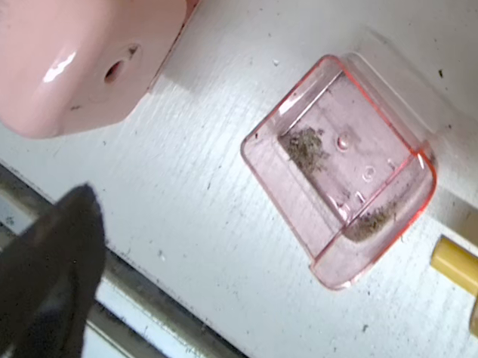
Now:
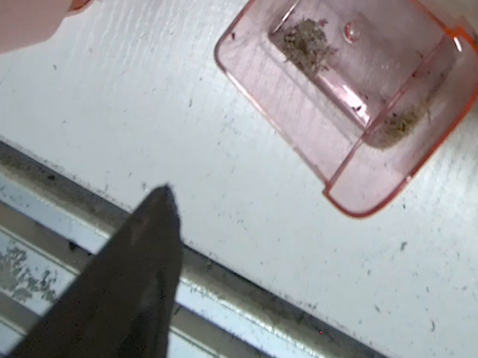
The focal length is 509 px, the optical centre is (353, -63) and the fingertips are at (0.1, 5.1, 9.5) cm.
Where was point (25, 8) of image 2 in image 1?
[118, 99]
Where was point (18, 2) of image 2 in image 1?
[115, 94]
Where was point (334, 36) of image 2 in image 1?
[328, 144]
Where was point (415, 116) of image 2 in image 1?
[384, 217]
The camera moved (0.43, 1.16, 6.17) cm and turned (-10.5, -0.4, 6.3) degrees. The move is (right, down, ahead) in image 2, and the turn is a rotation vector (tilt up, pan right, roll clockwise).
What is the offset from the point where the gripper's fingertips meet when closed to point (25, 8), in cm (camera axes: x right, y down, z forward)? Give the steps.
In image 1: (118, 99)
Lens distortion: small
Corrected for the turn = (118, 99) rotated by (10.5, 0.4, -6.3) degrees = (146, 24)
Shift in x = 146 - 25 = 121 px
Pixels from centre = 146 - 353 = -207 px
Depth = (focal length * move right - pixels from centre * move ahead) / shift = (509 * 0.43 - (-207) * 6.17) / 121 = (218.87 - (-1277.19)) / 121 = 1496.06 / 121 = 12.4 cm
Right of the camera = (x - centre x) * depth / focal length = (25 - 353) * 12.4 / 509 = -8.0 cm
Down from the camera = (y - centre y) * depth / focal length = (8 - (-63)) * 12.4 / 509 = 1.7 cm
From the fingertips = (right, down, depth) - fingertips = (-8.0, 1.7, 12.4) - (0.1, 5.1, 9.5) = (-8.1, -3.4, 2.9) cm
Between the fingers? no
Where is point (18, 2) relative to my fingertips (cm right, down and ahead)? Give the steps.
In image 1: (115, 94)
Lens distortion: small
Corrected for the turn = (115, 94) rotated by (10.5, 0.4, -6.3) degrees = (142, 20)
Shift in x = 142 - 18 = 124 px
Pixels from centre = 142 - 353 = -211 px
Depth = (focal length * move right - pixels from centre * move ahead) / shift = (509 * 0.43 - (-211) * 6.17) / 124 = (218.87 - (-1301.87)) / 124 = 1520.74 / 124 = 12.3 cm
Right of the camera = (x - centre x) * depth / focal length = (18 - 353) * 12.3 / 509 = -8.1 cm
Down from the camera = (y - centre y) * depth / focal length = (2 - (-63)) * 12.3 / 509 = 1.6 cm
From the fingertips = (right, down, depth) - fingertips = (-8.1, 1.6, 12.3) - (0.1, 5.1, 9.5) = (-8.2, -3.5, 2.8) cm
Between the fingers? no
